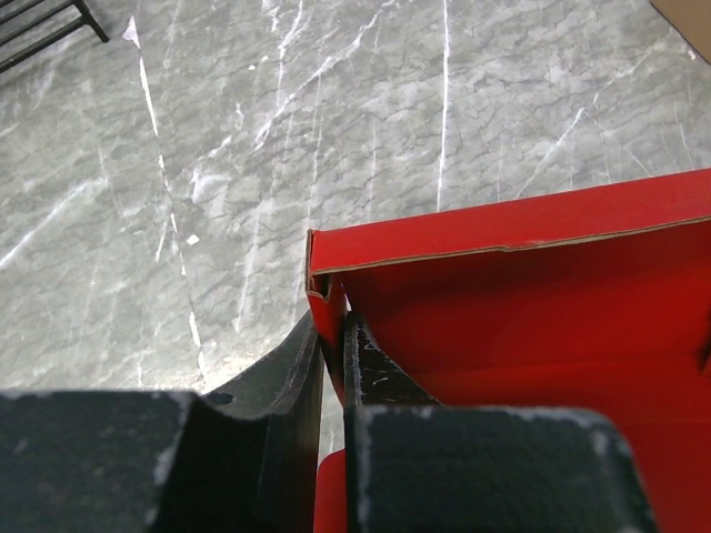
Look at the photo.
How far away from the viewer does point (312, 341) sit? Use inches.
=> 4.4 inches
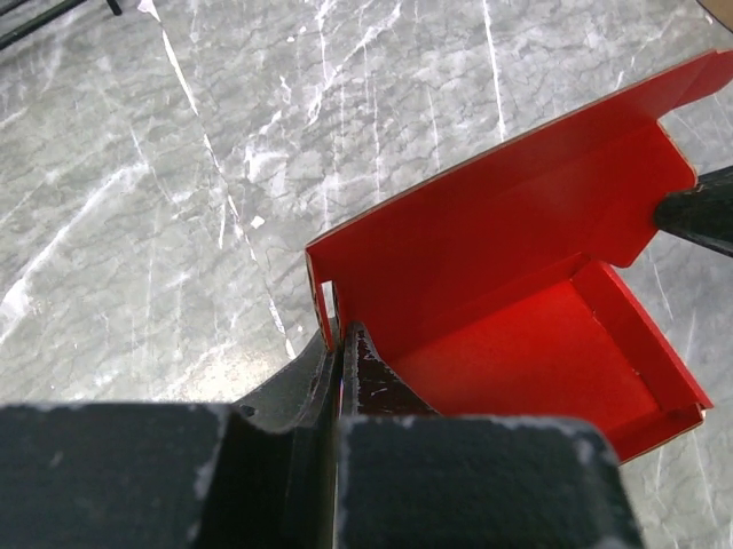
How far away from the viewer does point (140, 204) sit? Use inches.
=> 9.2 inches
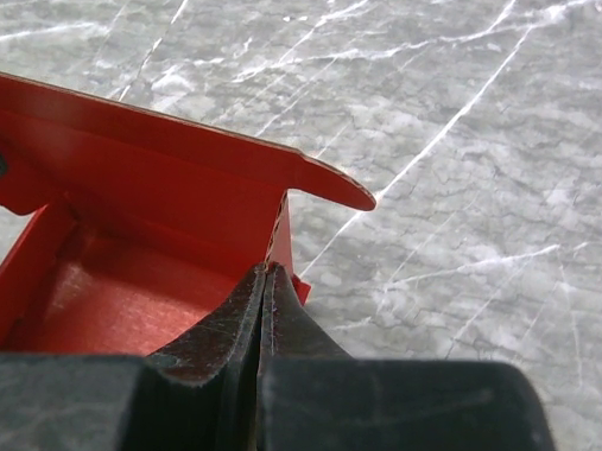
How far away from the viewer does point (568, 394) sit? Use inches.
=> 8.4 inches
